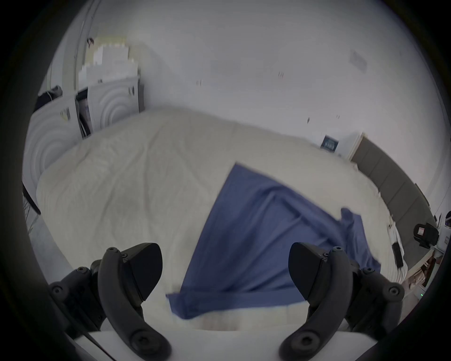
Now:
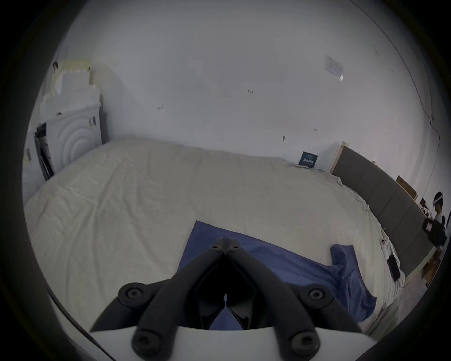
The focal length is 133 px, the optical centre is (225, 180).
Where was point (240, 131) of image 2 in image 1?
[270, 109]
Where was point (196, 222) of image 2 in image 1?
[236, 164]
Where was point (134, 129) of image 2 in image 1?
[172, 100]
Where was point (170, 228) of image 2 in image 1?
[215, 165]
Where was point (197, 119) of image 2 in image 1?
[233, 95]
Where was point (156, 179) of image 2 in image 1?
[199, 135]
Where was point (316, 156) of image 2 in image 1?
[336, 142]
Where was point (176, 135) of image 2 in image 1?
[212, 108]
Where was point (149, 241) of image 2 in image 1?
[198, 171]
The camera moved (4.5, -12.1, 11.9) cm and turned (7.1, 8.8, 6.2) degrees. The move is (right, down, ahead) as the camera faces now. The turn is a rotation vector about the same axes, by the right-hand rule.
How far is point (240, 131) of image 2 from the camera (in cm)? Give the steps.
Same point in image 1: (270, 109)
Lens distortion: too large to triangulate
Depth ≈ 94.5 cm
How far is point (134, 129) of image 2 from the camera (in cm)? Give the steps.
Same point in image 1: (172, 100)
Lens distortion: too large to triangulate
Depth ≈ 92.1 cm
